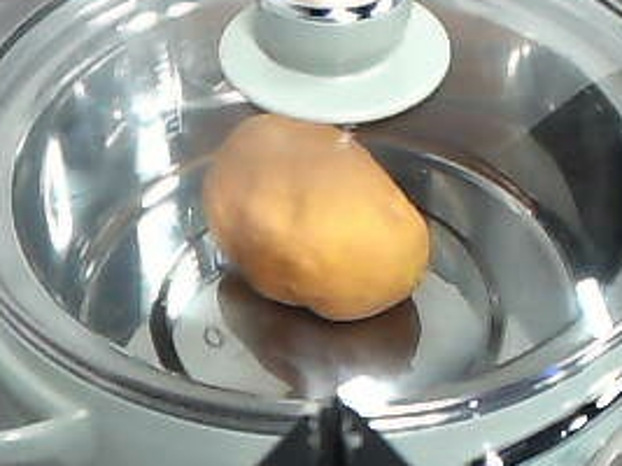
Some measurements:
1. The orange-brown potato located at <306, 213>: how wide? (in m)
about 0.088 metres
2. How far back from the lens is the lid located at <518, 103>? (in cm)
about 41.6 centimetres
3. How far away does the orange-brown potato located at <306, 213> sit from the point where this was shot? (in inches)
about 14.7 inches
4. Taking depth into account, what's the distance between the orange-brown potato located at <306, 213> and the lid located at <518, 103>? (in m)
about 0.103 metres
